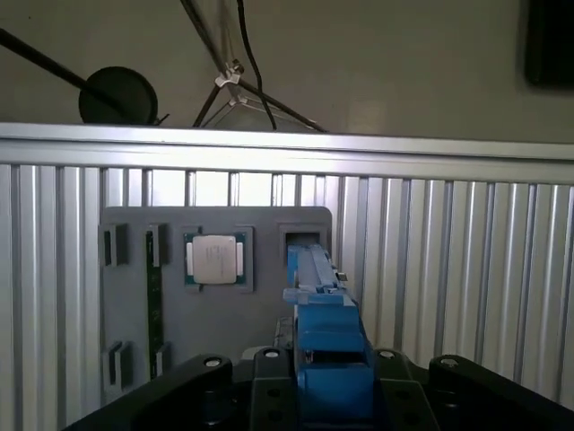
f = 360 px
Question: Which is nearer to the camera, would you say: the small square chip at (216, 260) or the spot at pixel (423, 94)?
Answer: The small square chip at (216, 260)

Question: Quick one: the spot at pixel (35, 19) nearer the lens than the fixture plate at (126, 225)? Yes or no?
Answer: No

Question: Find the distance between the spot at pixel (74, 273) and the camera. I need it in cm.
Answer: 32.1 centimeters

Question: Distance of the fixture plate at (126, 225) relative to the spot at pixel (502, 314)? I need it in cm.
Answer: 35.9 centimeters

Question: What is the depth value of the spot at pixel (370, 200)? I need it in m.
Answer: 0.329 meters

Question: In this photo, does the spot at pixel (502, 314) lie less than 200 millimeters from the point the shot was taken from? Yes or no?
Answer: No

